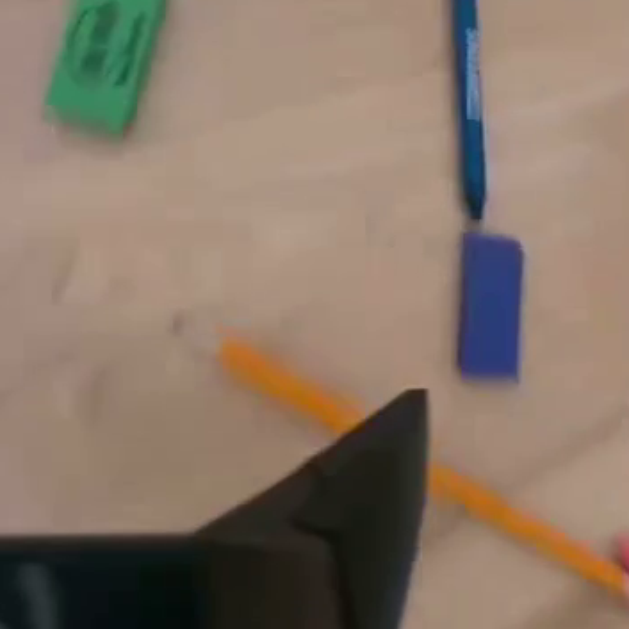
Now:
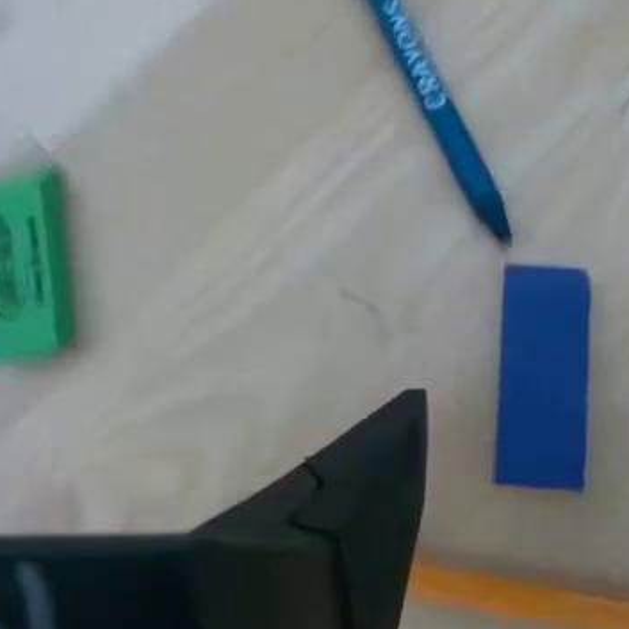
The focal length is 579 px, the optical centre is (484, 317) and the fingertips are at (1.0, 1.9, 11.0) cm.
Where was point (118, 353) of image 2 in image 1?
[163, 158]
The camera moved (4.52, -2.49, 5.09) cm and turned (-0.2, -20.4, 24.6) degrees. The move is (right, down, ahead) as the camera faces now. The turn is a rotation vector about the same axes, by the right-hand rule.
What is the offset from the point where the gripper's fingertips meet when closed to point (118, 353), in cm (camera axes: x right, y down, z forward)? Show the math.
Same point in image 1: (163, 158)
Lens distortion: small
Without the rotation = (163, 158) rotated by (0.2, 20.4, -24.6) degrees = (360, 265)
Disparity in x = 360 - 118 = 242 px
Pixels from centre = 360 - 484 = -124 px
Depth = (focal length · move right - pixels from centre · move ahead) / disparity = (579 · 4.52 - (-124) · 5.09) / 242 = (2617.08 - (-631.16)) / 242 = 3248.24 / 242 = 13.4 cm
Right of the camera = (x - centre x) · depth / focal length = (118 - 484) · 13.4 / 579 = -8.5 cm
Down from the camera = (y - centre y) · depth / focal length = (353 - 317) · 13.4 / 579 = 0.8 cm
From the fingertips = (right, down, depth) - fingertips = (-8.5, 0.8, 13.4) - (1.0, 1.9, 11.0) = (-9.5, -1.1, 2.4) cm
If I closed now, would that point be between the fingertips? no
